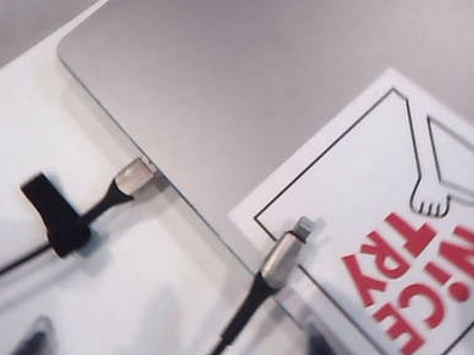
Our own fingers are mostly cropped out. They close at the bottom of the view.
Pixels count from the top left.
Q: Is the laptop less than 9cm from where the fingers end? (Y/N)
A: N
